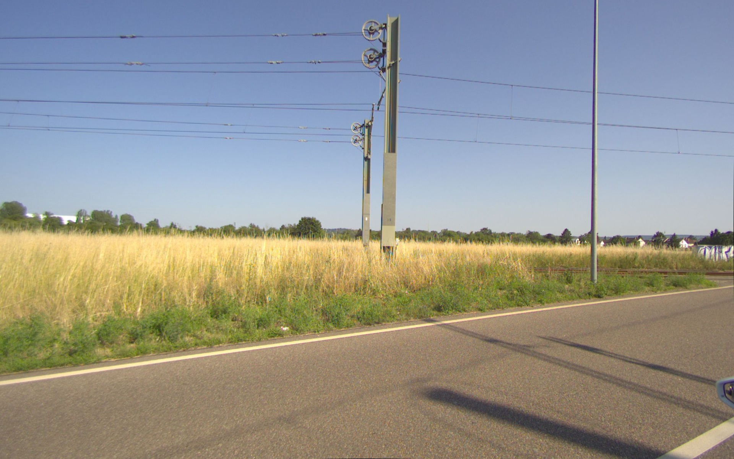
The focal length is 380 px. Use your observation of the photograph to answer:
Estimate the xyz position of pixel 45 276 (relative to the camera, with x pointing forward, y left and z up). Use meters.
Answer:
(6.25, 5.40, -0.70)

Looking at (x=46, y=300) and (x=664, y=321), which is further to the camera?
(x=664, y=321)

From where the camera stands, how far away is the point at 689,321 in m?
6.53

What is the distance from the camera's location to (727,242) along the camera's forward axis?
23.3 m

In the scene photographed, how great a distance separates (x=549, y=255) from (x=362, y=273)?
15.3 meters

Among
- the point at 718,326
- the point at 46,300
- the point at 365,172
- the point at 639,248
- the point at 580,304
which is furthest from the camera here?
the point at 639,248

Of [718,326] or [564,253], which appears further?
[564,253]

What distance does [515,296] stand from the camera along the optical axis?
8.09 metres

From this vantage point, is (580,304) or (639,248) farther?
(639,248)

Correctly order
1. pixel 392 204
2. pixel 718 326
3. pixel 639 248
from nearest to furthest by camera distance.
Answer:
pixel 718 326 → pixel 392 204 → pixel 639 248

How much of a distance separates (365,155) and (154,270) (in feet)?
46.7

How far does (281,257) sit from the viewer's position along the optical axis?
364 inches

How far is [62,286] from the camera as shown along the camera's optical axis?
564cm

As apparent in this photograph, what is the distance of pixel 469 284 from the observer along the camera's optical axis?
913 cm

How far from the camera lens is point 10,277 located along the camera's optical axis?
603cm

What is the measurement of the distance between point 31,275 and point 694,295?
47.2 ft

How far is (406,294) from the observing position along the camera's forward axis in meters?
7.82

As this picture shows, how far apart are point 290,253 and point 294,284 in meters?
2.41

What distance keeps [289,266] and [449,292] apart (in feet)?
11.3

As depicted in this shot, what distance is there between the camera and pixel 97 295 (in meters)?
5.99

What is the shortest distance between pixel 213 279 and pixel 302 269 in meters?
1.71

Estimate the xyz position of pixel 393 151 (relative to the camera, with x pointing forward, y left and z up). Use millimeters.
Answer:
(10542, -679, 2182)

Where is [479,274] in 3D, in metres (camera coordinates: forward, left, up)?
(9.80, -2.85, -1.06)
